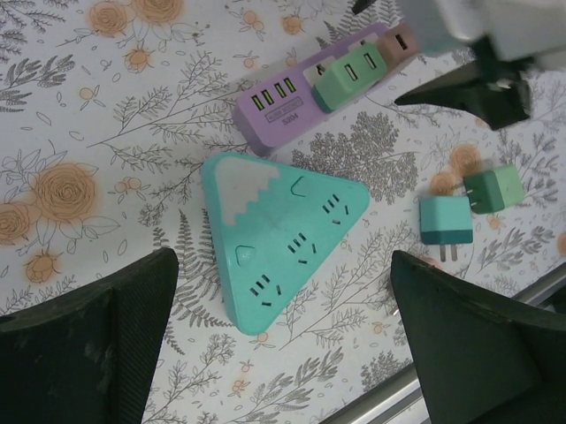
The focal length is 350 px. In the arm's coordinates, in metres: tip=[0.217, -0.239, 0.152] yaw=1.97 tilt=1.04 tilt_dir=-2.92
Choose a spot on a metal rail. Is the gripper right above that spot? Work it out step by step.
Metal rail: pixel (392, 397)
Going straight down, the gripper lands at: (242, 258)
Gap right in the image: about 0.150 m
Gap up in the image: about -0.124 m
Image right, in the arm's axes = (cos(yaw), sin(yaw)) = (cos(1.97), sin(1.97)) = (-0.389, 0.921)
Image up, in the arm's axes = (-sin(yaw), cos(yaw)) = (-0.921, -0.389)
Move = gap right * image right + gap up * image up = 0.150 * (-0.389, 0.921) + (-0.124) * (-0.921, -0.389) = (0.056, 0.186) m
Target = tip + move = (0.217, -0.239) + (0.056, 0.186) = (0.273, -0.053) m
Length of the move = sqrt(0.056^2 + 0.186^2) = 0.194 m
Lined up (within 0.02 m)? 0.194 >= 0.02, so no
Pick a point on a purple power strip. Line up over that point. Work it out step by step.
Purple power strip: pixel (270, 127)
Going straight down, the gripper lands at: (242, 258)
Gap right in the image: about 0.021 m
Gap up in the image: about 0.102 m
Image right, in the arm's axes = (cos(yaw), sin(yaw)) = (cos(1.97), sin(1.97)) = (-0.389, 0.921)
Image up, in the arm's axes = (-sin(yaw), cos(yaw)) = (-0.921, -0.389)
Move = gap right * image right + gap up * image up = 0.021 * (-0.389, 0.921) + 0.102 * (-0.921, -0.389) = (-0.102, -0.020) m
Target = tip + move = (0.217, -0.239) + (-0.102, -0.020) = (0.115, -0.259) m
Length of the move = sqrt((-0.102)^2 + (-0.020)^2) = 0.104 m
Lined up to begin with (within 0.02 m)? 0.104 >= 0.02, so no
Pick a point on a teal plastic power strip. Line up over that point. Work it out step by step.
Teal plastic power strip: pixel (279, 216)
Going straight down, the gripper lands at: (242, 258)
Gap right in the image: about 0.027 m
Gap up in the image: about 0.031 m
Image right, in the arm's axes = (cos(yaw), sin(yaw)) = (cos(1.97), sin(1.97)) = (-0.389, 0.921)
Image up, in the arm's axes = (-sin(yaw), cos(yaw)) = (-0.921, -0.389)
Move = gap right * image right + gap up * image up = 0.027 * (-0.389, 0.921) + 0.031 * (-0.921, -0.389) = (-0.039, 0.013) m
Target = tip + move = (0.217, -0.239) + (-0.039, 0.013) = (0.178, -0.226) m
Length of the move = sqrt((-0.039)^2 + 0.013^2) = 0.041 m
Lined up to begin with (within 0.02 m)? 0.041 >= 0.02, so no
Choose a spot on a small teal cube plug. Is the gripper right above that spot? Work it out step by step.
Small teal cube plug: pixel (445, 214)
Going straight down, the gripper lands at: (242, 258)
Gap right in the image: about 0.187 m
Gap up in the image: about 0.042 m
Image right, in the arm's axes = (cos(yaw), sin(yaw)) = (cos(1.97), sin(1.97)) = (-0.389, 0.921)
Image up, in the arm's axes = (-sin(yaw), cos(yaw)) = (-0.921, -0.389)
Move = gap right * image right + gap up * image up = 0.187 * (-0.389, 0.921) + 0.042 * (-0.921, -0.389) = (-0.111, 0.156) m
Target = tip + move = (0.217, -0.239) + (-0.111, 0.156) = (0.106, -0.083) m
Length of the move = sqrt((-0.111)^2 + 0.156^2) = 0.191 m
Lined up (within 0.02 m)? 0.191 >= 0.02, so no
